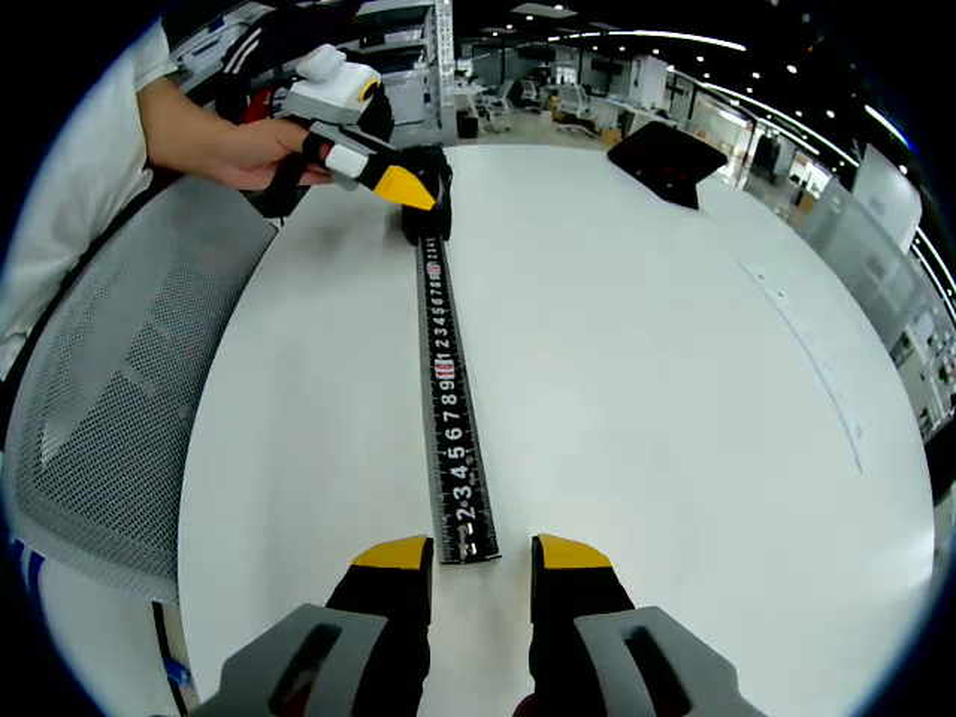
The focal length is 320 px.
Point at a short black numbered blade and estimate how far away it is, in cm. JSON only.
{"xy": [459, 489], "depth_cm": 14.0}
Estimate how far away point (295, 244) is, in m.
0.30
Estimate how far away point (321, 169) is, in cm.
21.6
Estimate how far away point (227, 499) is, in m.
0.14
